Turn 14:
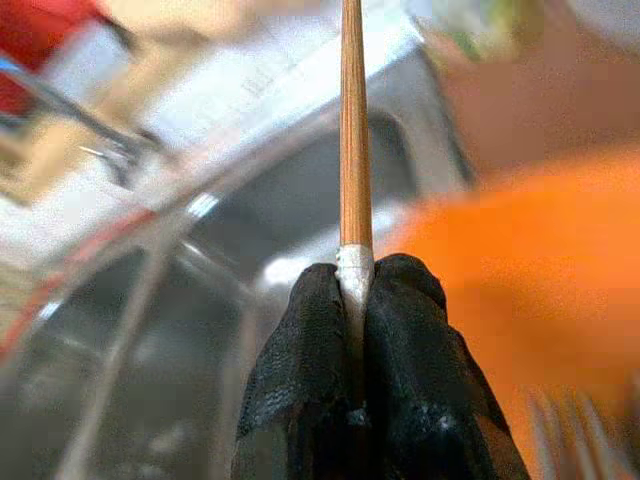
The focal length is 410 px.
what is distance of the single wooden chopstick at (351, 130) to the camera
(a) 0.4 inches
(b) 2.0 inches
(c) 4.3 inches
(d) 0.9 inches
c
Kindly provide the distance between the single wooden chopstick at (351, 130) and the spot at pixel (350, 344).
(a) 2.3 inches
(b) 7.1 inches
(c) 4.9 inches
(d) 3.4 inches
a
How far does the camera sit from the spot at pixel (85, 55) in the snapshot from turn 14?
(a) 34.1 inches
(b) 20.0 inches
b
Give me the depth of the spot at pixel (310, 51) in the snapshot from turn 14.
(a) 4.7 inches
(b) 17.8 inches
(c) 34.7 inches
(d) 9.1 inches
b
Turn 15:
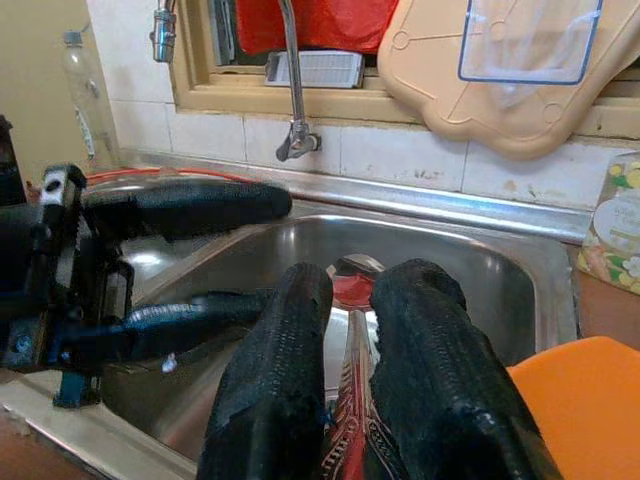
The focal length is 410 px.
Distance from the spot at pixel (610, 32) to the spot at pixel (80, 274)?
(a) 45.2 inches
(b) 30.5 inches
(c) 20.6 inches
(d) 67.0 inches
c
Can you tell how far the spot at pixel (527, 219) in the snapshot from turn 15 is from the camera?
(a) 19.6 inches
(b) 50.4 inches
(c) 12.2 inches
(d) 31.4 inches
a
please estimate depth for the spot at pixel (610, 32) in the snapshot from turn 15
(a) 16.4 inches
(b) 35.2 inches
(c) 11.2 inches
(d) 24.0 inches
a
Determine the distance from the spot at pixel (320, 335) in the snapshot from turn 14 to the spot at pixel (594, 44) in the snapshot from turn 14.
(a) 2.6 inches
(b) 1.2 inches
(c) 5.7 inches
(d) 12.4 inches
d
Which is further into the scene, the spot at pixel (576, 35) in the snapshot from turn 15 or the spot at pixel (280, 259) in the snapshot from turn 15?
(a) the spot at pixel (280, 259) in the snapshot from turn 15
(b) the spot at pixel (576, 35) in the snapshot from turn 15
a
